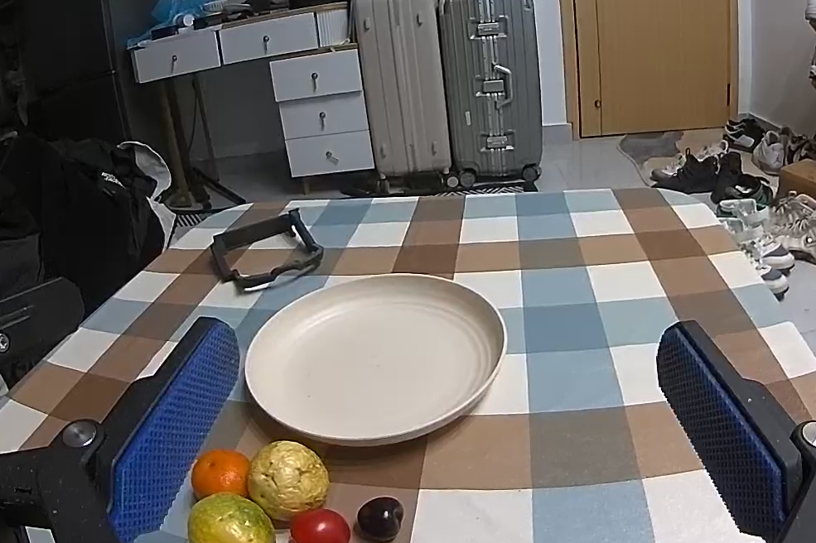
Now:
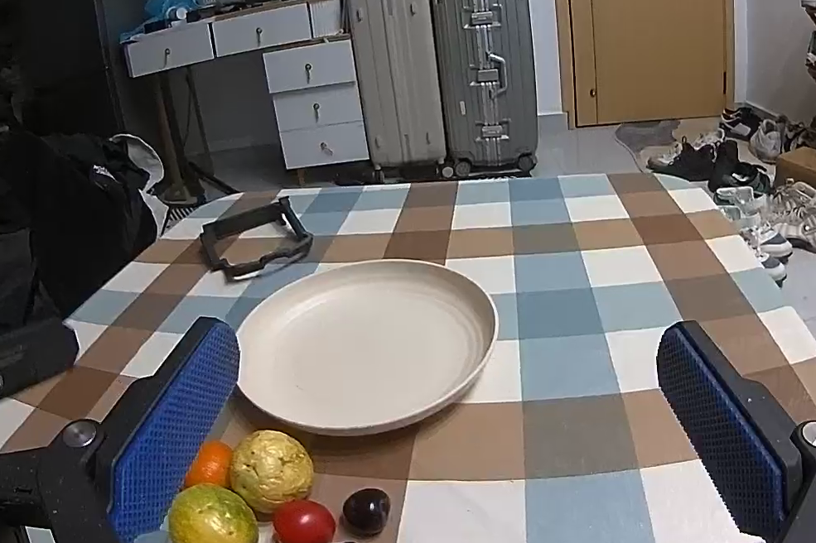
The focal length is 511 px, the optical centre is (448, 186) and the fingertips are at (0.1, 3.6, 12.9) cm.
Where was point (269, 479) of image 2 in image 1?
[287, 488]
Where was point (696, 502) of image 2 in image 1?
[696, 509]
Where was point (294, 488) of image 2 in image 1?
[311, 497]
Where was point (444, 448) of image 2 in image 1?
[454, 458]
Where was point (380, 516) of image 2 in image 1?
[393, 523]
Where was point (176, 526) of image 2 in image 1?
[197, 533]
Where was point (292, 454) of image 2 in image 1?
[308, 465]
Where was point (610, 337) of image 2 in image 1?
[614, 351]
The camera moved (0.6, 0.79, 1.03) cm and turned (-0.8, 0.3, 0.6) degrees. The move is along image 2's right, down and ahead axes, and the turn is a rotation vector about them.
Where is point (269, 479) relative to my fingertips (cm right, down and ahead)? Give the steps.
Match in image 1: (287, 488)
Lens distortion: too large to triangulate
Depth ~ 21.5 cm
Right of the camera ~ -9.1 cm
Down from the camera ~ 14.8 cm
From the fingertips = (right, down, depth) - fingertips = (-9.1, 14.8, 21.5) - (0.1, 3.6, 12.9) = (-9.2, 11.2, 8.6) cm
Between the fingers? no
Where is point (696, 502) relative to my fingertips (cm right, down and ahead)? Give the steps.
Match in image 1: (696, 509)
Lens distortion: too large to triangulate
Depth ~ 20.9 cm
Right of the camera ~ 13.2 cm
Down from the camera ~ 16.8 cm
From the fingertips = (right, down, depth) - fingertips = (13.2, 16.8, 20.9) - (0.1, 3.6, 12.9) = (13.1, 13.2, 8.0) cm
Between the fingers? no
